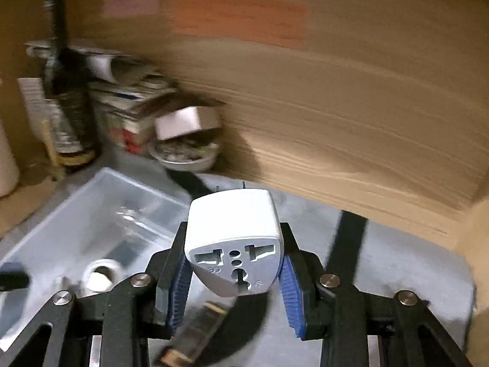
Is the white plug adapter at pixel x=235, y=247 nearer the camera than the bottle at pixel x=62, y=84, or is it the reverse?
The white plug adapter, by the look of it.

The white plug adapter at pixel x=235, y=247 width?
Just about 3.6 centimetres.

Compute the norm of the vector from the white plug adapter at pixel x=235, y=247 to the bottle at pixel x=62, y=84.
roughly 33.2 centimetres

